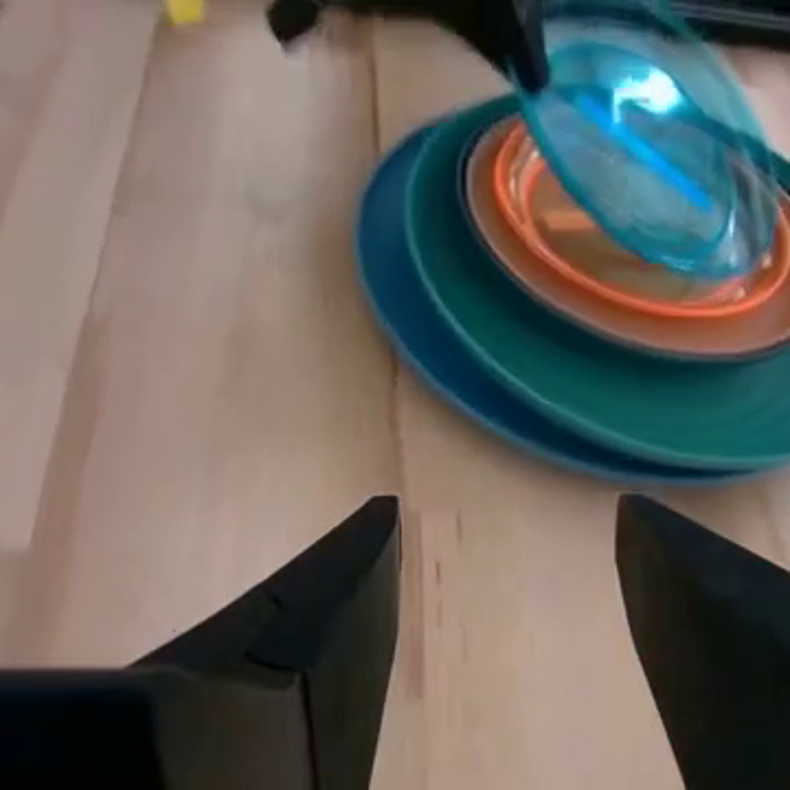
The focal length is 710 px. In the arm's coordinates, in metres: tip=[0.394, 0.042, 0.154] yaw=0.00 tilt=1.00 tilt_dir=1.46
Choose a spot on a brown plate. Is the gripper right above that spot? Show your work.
Brown plate: pixel (742, 336)
Spot straight below the gripper: (402, 729)
Offset right in the image ≈ 0.143 m
Offset up in the image ≈ 0.162 m
Image right, in the arm's axes = (cos(yaw), sin(yaw)) = (cos(0.00), sin(0.00)) = (1.000, 0.000)
Image up, in the arm's axes = (-sin(yaw), cos(yaw)) = (0.000, 1.000)
Move = offset right × image right + offset up × image up = 0.143 × (1.000, 0.000) + 0.162 × (0.000, 1.000) = (0.143, 0.162) m
Goal = tip + move = (0.394, 0.042) + (0.143, 0.162) = (0.537, 0.204) m
Distance to move = √(0.143² + 0.162²) = 0.216 m
Lined up (within 0.02 m)? 0.216 ≥ 0.02, so no
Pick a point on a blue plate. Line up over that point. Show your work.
Blue plate: pixel (429, 347)
Spot straight below the gripper: (402, 729)
Offset right in the image ≈ 0.002 m
Offset up in the image ≈ 0.149 m
Image right, in the arm's axes = (cos(yaw), sin(yaw)) = (cos(0.00), sin(0.00)) = (1.000, 0.000)
Image up, in the arm's axes = (-sin(yaw), cos(yaw)) = (0.000, 1.000)
Move = offset right × image right + offset up × image up = 0.002 × (1.000, 0.000) + 0.149 × (0.000, 1.000) = (0.002, 0.149) m
Goal = tip + move = (0.394, 0.042) + (0.002, 0.149) = (0.396, 0.191) m
Distance to move = √(0.002² + 0.149²) = 0.149 m
Lined up to begin with (within 0.02 m)? 0.149 ≥ 0.02, so no
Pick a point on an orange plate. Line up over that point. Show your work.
Orange plate: pixel (547, 218)
Spot straight below the gripper: (402, 729)
Offset right in the image ≈ 0.056 m
Offset up in the image ≈ 0.222 m
Image right, in the arm's axes = (cos(yaw), sin(yaw)) = (cos(0.00), sin(0.00)) = (1.000, 0.000)
Image up, in the arm's axes = (-sin(yaw), cos(yaw)) = (0.000, 1.000)
Move = offset right × image right + offset up × image up = 0.056 × (1.000, 0.000) + 0.222 × (0.000, 1.000) = (0.056, 0.222) m
Goal = tip + move = (0.394, 0.042) + (0.056, 0.222) = (0.450, 0.264) m
Distance to move = √(0.056² + 0.222²) = 0.229 m
Lined up to begin with (within 0.02 m)? 0.229 ≥ 0.02, so no
